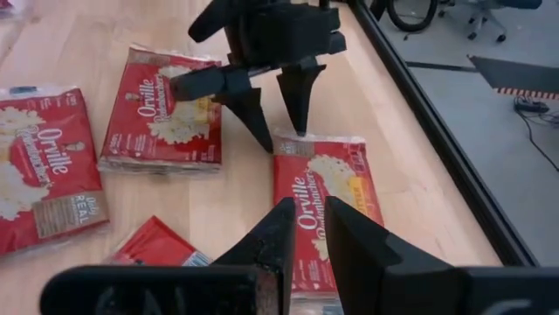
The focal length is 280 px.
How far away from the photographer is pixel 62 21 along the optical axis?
1.151 ft

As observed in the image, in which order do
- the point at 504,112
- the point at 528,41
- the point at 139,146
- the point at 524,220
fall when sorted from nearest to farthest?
the point at 139,146, the point at 524,220, the point at 504,112, the point at 528,41

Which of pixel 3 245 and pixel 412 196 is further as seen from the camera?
pixel 412 196

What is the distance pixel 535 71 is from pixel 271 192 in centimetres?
325.8

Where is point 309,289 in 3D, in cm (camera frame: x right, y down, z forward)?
(2.2, 10.3, 22.2)

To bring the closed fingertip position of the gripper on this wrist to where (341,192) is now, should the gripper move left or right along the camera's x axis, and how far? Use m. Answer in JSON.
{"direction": "right", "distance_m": 0.050}

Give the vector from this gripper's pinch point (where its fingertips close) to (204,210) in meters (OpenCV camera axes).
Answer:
(-0.079, 0.027, 0.141)

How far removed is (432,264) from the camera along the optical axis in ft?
0.188

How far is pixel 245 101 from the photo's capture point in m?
0.261

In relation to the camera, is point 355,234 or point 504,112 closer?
point 355,234

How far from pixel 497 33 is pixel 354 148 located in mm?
3482

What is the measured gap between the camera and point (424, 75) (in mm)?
2066

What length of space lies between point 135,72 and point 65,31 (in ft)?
0.411

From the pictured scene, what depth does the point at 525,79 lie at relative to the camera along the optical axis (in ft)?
7.708

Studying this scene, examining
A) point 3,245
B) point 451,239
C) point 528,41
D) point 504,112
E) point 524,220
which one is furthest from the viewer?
point 528,41

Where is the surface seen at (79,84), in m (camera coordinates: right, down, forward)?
(-0.217, -0.080, 0.301)

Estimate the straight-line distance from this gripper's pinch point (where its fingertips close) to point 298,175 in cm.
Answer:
17.3

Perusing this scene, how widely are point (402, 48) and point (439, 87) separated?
0.466 metres

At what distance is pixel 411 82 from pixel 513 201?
1564mm

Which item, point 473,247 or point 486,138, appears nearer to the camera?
point 473,247

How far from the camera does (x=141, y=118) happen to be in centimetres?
27.7

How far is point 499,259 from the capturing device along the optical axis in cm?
28.3

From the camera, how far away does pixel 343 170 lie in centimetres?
30.0

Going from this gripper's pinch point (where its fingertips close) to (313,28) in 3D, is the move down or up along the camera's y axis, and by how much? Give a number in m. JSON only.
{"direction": "up", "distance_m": 0.121}

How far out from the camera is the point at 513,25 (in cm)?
302.5

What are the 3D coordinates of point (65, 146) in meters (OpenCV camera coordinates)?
(-0.187, -0.010, 0.243)

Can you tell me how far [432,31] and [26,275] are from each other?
308.3cm
